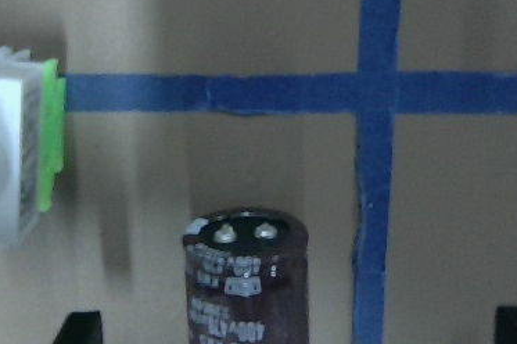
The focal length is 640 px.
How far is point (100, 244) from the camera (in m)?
0.17
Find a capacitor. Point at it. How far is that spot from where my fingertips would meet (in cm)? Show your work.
Where the fingertips would meet: pixel (293, 322), depth ≈ 16.0 cm
Capacitor: pixel (244, 253), depth ≈ 14.5 cm
Ahead = object depth - fingertip depth = 14.5 - 16.0 = -1.5 cm
Right of the fingertips ≈ -1.2 cm
Down from the fingertips ≈ -2.1 cm
Total distance = √(ahead² + right² + down²) = √((-1.5)² + (-1.2)² + (-2.1)²) = 2.8 cm
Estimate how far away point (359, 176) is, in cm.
16.6
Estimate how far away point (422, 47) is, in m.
0.16
